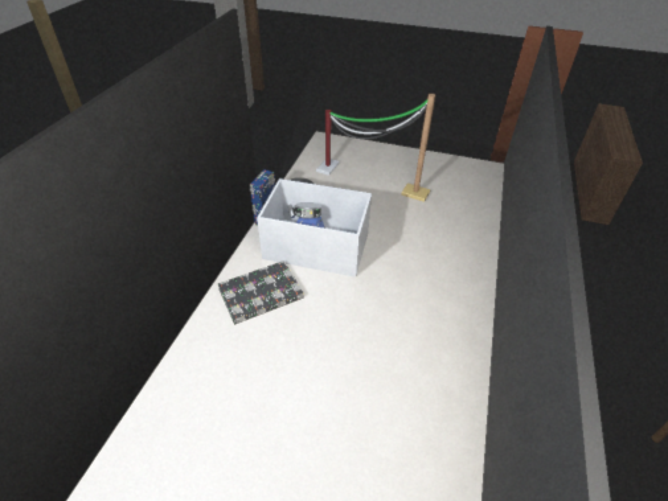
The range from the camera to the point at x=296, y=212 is 1.4 meters.
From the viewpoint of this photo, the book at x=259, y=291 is 1.3 meters away.
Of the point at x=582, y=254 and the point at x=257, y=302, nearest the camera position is the point at x=257, y=302.
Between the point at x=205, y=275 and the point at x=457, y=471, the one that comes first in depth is the point at x=457, y=471.
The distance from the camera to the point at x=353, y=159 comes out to 1.9 meters.
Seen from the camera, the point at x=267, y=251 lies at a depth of 1.4 meters.
